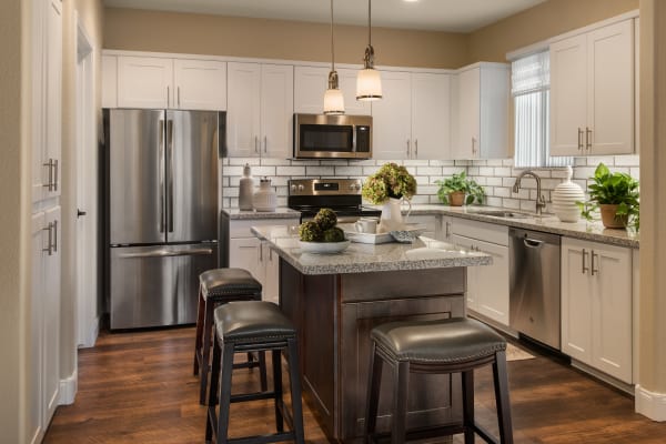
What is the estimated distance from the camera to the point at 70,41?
332 cm

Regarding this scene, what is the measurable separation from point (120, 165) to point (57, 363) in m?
1.99

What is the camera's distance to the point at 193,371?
371cm

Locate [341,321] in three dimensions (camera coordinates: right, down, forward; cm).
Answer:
(4, 43, 255)

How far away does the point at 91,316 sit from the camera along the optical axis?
14.0 feet

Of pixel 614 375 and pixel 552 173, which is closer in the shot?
pixel 614 375

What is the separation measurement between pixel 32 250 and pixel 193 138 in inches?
97.0

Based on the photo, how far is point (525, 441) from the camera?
281 cm

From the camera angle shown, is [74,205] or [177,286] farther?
[177,286]

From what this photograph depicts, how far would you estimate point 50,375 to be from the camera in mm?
2893

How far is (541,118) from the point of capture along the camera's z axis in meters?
5.06

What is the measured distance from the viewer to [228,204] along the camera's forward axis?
18.4 ft

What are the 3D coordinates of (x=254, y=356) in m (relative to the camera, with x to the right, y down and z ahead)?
(-0.51, 0.89, 3.91)

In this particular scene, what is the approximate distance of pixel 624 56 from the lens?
3.76 m

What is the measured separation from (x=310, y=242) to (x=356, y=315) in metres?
0.38

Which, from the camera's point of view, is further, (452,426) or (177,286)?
(177,286)

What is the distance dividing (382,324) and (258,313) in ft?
1.72

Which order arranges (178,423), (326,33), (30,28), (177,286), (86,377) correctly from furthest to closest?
1. (326,33)
2. (177,286)
3. (86,377)
4. (178,423)
5. (30,28)

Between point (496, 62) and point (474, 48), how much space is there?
60cm

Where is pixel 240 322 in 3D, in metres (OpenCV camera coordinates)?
(-0.38, 0.41, 2.41)

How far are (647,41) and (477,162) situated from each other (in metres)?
3.11

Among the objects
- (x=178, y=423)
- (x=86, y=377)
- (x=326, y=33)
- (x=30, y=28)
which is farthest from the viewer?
(x=326, y=33)

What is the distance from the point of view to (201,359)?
3.54 m
